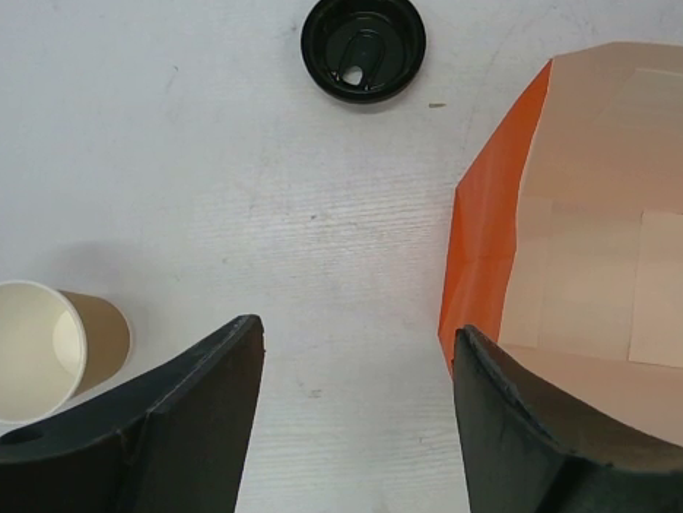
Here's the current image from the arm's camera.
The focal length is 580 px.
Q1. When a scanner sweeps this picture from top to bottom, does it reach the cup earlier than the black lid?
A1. no

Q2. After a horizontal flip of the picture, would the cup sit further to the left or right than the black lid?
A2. right

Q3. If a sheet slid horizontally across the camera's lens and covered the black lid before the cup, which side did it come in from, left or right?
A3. right

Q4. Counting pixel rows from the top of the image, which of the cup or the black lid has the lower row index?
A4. the black lid

